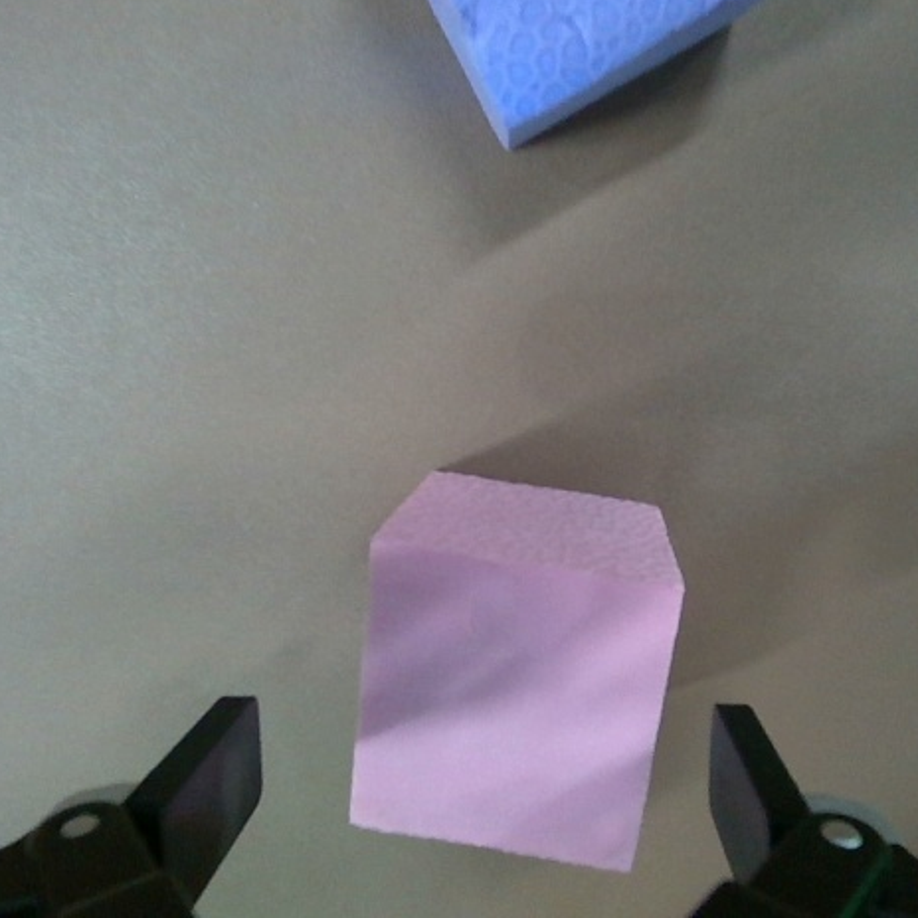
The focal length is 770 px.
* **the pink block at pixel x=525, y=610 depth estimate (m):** 0.14
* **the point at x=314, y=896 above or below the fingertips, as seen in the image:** below
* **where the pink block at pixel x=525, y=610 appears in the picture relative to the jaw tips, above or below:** above
